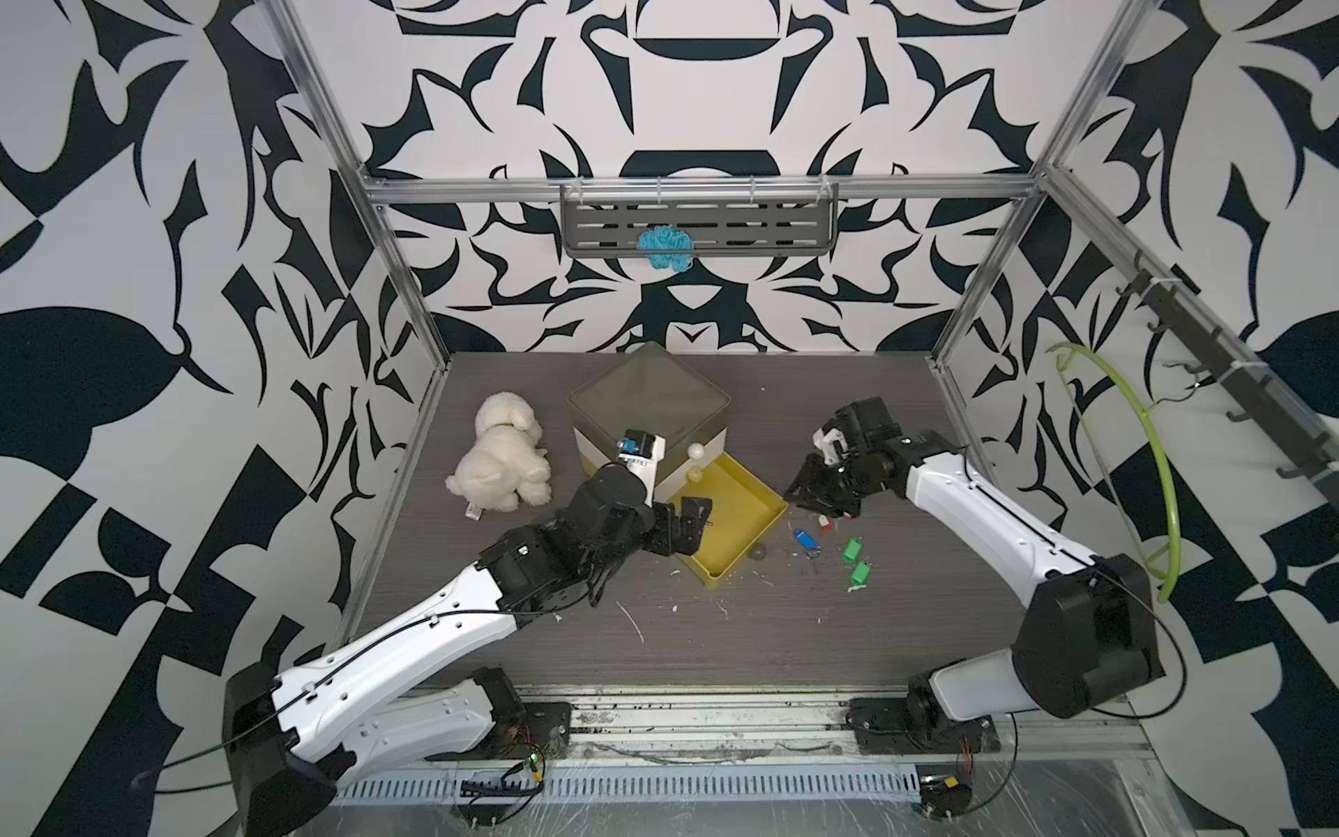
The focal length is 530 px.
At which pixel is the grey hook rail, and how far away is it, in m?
(1171, 313), 0.663 m
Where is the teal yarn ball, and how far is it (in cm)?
(662, 236), 92.7 cm
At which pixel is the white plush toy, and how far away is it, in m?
(508, 458), 0.924 m
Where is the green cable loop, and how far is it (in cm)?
(1169, 573), 65.2 cm
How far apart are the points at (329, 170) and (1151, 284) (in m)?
1.24
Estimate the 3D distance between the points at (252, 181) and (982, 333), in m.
1.31
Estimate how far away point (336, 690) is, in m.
0.41
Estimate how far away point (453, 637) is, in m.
0.45
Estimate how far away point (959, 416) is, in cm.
118.3
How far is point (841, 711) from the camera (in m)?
0.78
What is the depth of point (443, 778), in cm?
71.3
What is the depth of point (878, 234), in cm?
104.3
